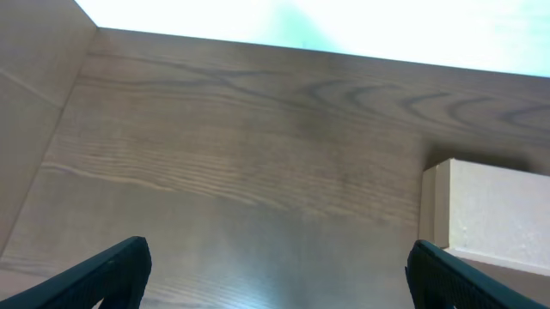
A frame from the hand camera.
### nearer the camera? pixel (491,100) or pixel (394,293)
Pretty sure it's pixel (394,293).

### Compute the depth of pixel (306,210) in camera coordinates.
20.4 inches from the camera.

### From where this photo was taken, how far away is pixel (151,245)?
I'd say 20.3 inches.

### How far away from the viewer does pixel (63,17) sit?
Depth: 22.1 inches.

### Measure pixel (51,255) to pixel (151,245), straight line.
They're about 7.6 inches apart.

